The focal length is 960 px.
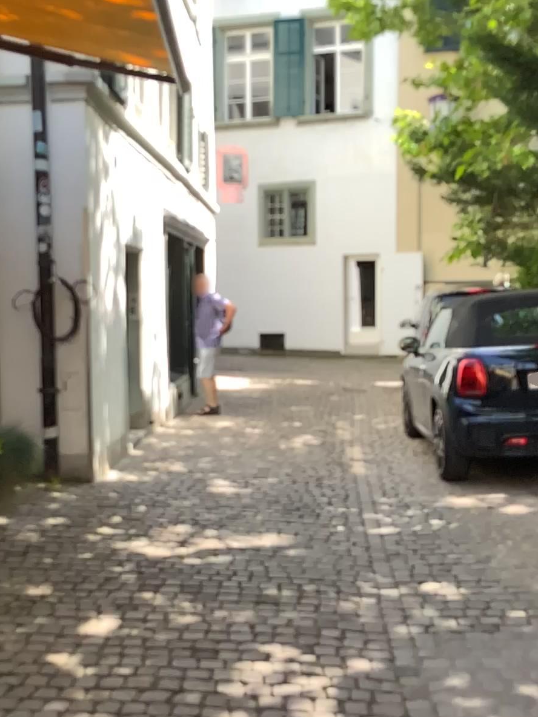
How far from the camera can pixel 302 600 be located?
4.37 m

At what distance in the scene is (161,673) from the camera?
3.47 metres

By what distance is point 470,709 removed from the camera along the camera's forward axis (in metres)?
3.22

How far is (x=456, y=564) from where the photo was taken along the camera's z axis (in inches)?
194

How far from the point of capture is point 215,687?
3363mm

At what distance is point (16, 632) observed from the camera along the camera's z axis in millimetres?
3843
